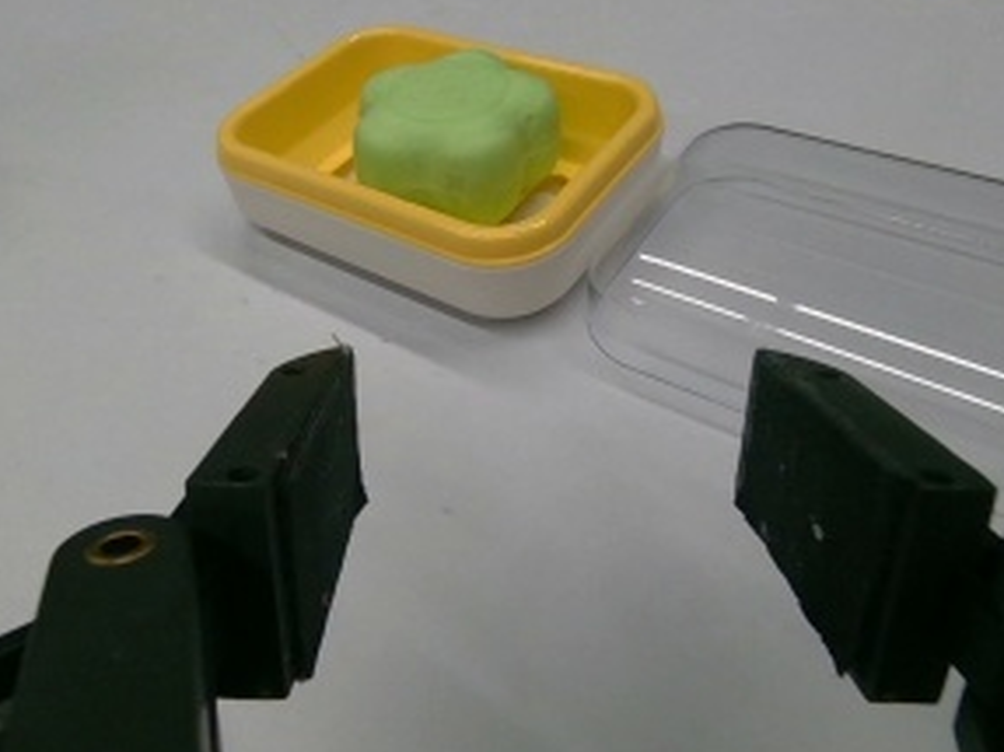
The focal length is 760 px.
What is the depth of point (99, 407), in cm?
22.3
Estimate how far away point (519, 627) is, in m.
0.166
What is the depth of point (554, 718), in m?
0.153
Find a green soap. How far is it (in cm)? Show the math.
Location: (456, 124)
Edge pixels: (361, 97), (554, 161)
Size in pixels = sqrt((554 - 361)**2 + (161 - 97)**2) = 203 px
Real size ~ 6.3 cm
Distance = focal length * real size / size in pixels = 760 * 6.3 / 203 = 23.6 cm
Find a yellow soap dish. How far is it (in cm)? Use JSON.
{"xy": [498, 267], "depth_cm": 20.1}
